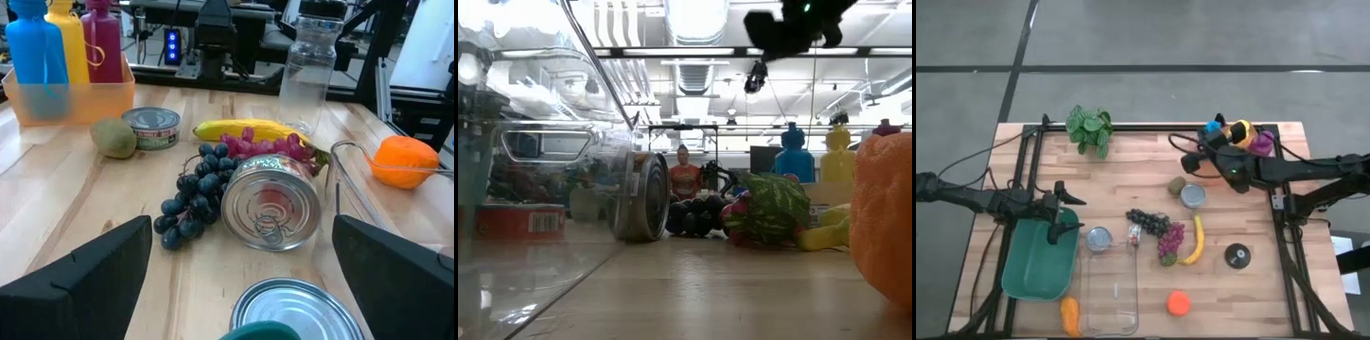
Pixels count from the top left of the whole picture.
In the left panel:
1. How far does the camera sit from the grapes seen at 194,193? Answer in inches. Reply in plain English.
The range from the camera to the grapes seen at 194,193 is 11.7 in.
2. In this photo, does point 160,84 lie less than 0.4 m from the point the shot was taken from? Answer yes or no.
No
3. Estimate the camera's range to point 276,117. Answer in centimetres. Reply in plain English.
Point 276,117 is at a depth of 59.4 cm.
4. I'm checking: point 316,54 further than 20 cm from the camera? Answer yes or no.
Yes
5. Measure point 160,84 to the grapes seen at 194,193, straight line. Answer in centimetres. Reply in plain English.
The distance from point 160,84 to the grapes seen at 194,193 is 47.2 cm.
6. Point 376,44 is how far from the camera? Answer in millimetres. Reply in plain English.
Point 376,44 has a depth from the camera of 724 mm.
